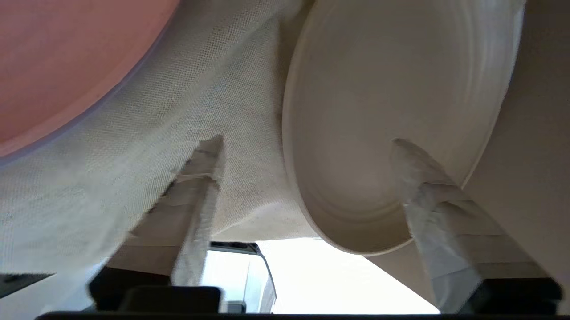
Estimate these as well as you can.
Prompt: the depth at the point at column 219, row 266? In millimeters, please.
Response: 463 millimeters

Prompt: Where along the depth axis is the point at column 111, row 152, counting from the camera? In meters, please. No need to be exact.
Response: 0.10 meters

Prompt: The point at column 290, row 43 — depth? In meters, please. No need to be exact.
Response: 0.12 meters

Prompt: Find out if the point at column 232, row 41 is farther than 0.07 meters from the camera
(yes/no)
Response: Yes

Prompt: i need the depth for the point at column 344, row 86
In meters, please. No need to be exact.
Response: 0.15 meters

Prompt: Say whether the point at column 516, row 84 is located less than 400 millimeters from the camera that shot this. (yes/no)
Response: Yes

